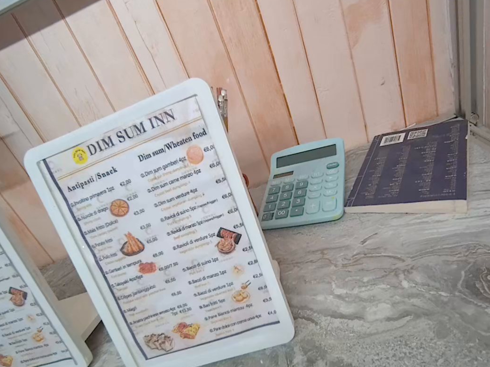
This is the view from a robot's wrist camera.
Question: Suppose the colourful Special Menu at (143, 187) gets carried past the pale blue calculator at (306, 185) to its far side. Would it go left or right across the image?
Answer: Right

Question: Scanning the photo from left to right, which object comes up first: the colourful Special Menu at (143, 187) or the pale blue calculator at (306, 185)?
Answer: The colourful Special Menu

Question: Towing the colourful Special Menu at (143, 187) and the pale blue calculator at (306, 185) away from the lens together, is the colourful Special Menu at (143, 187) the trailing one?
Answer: Yes

